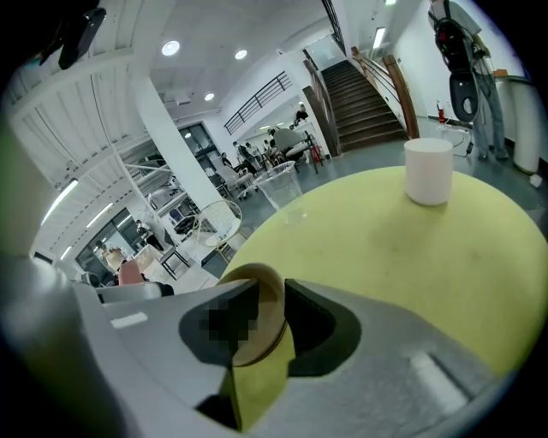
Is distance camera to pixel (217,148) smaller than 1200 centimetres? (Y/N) Y.
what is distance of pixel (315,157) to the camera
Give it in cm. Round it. Roughly 224 centimetres.
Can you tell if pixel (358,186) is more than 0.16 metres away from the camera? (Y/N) Y.
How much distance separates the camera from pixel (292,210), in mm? I'd estimate 281 millimetres.
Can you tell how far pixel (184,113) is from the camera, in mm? 4696 millimetres or so.
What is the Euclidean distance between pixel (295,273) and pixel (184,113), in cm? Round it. About 812 centimetres.
